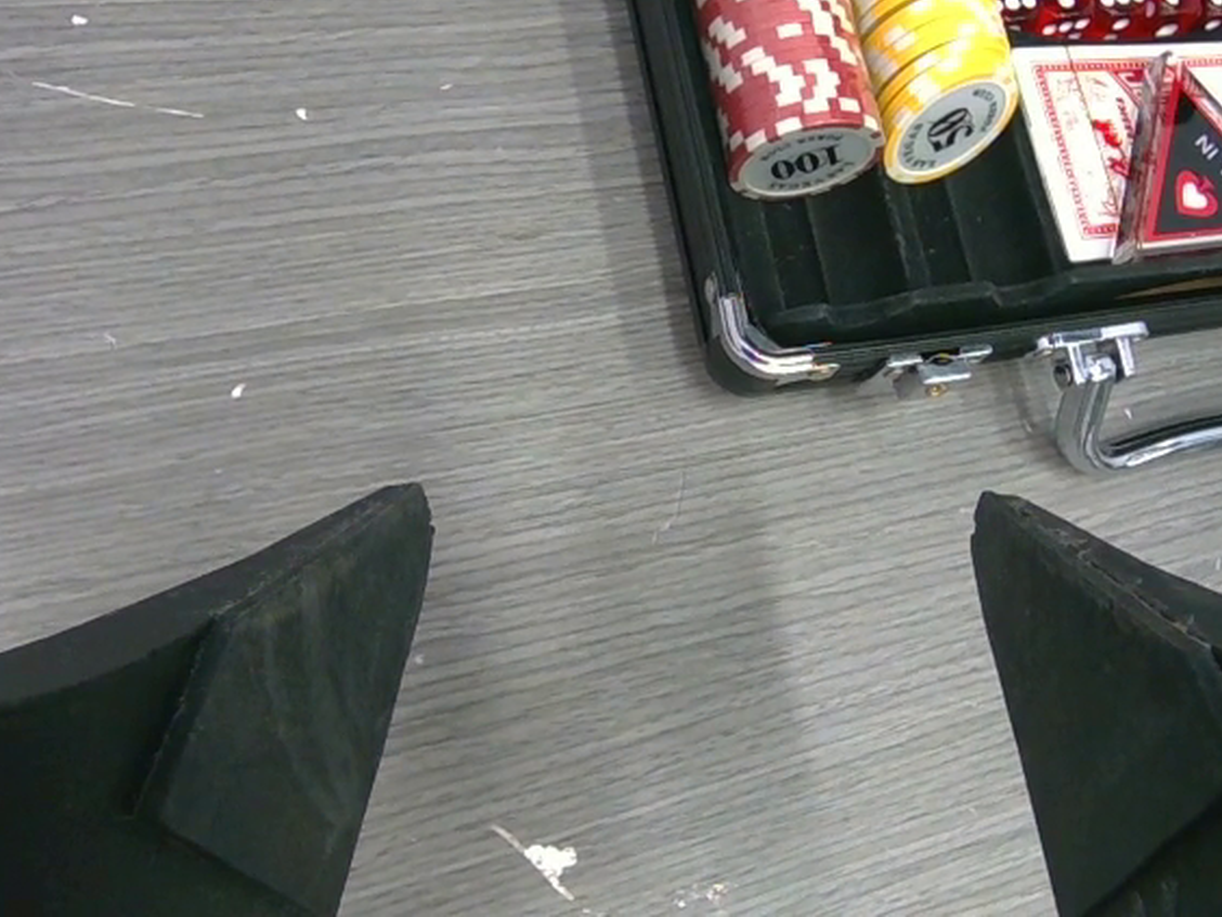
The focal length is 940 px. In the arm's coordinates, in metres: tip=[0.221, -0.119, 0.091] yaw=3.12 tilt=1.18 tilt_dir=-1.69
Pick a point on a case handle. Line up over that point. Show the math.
Case handle: at (1095, 354)
Where the gripper would land: (615, 572)
Gap right in the picture ≈ 0.116 m
Gap up in the picture ≈ 0.055 m
Picture right, in the arm's axes = (cos(yaw), sin(yaw)) = (cos(3.12), sin(3.12)) = (-1.000, 0.022)
Picture up, in the arm's axes = (-sin(yaw), cos(yaw)) = (-0.022, -1.000)
Move = gap right × picture right + gap up × picture up = 0.116 × (-1.000, 0.022) + 0.055 × (-0.022, -1.000) = (-0.117, -0.052) m
New position = tip + move = (0.221, -0.119) + (-0.117, -0.052) = (0.104, -0.171) m
Length of the move = √((-0.117)² + (-0.052)²) = 0.128 m
Lined up before moving (within 0.02 m)? 0.128 ≥ 0.02, so no
